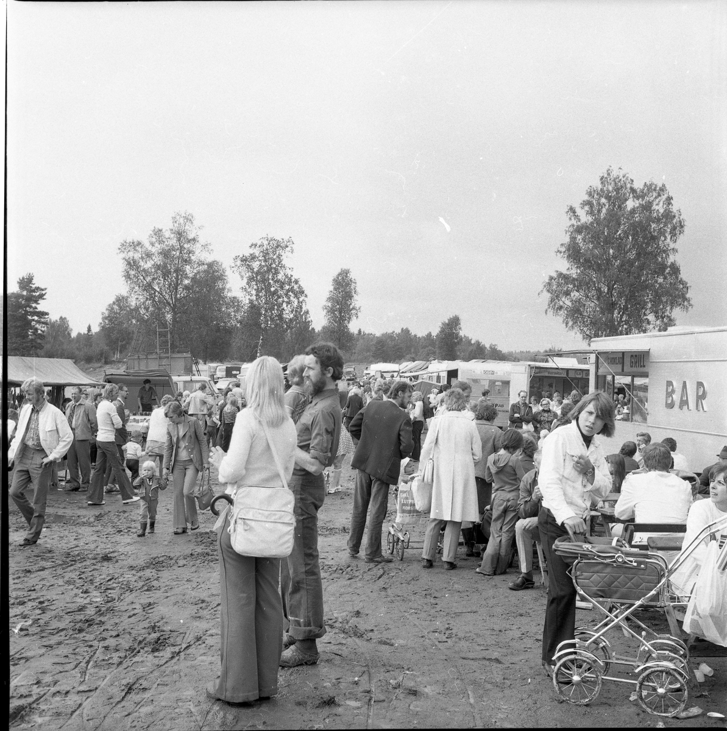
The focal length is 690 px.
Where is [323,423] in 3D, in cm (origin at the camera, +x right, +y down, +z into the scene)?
(-26, 37, 446)

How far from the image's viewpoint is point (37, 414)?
7734 millimetres

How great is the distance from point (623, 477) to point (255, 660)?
5.71m

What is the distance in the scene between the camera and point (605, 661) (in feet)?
13.0

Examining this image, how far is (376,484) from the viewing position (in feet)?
24.6

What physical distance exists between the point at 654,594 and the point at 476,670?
1.25 meters

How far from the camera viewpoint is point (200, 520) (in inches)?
395

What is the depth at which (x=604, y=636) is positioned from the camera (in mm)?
5219

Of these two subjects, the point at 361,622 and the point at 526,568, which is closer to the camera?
the point at 361,622

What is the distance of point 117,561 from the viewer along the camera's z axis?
24.4 feet

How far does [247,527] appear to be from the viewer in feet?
12.1

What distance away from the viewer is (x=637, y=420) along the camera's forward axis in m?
14.2

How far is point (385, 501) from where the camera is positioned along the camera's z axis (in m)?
7.51

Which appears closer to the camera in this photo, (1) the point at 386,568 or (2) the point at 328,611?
(2) the point at 328,611

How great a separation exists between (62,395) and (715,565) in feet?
63.5

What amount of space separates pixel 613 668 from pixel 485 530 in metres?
3.33

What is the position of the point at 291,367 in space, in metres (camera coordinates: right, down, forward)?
(-0.55, 0.01, 5.26)

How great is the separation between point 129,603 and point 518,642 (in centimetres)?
321

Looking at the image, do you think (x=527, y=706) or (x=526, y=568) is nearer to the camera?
(x=527, y=706)

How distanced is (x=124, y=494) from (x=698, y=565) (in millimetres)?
9424

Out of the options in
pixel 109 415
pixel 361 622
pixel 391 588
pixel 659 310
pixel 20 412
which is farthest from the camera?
pixel 659 310

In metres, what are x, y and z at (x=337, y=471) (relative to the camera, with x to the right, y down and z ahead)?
(-0.48, 1.95, 12.80)

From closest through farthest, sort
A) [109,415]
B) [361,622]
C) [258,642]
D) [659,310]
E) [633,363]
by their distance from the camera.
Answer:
[258,642], [361,622], [109,415], [633,363], [659,310]
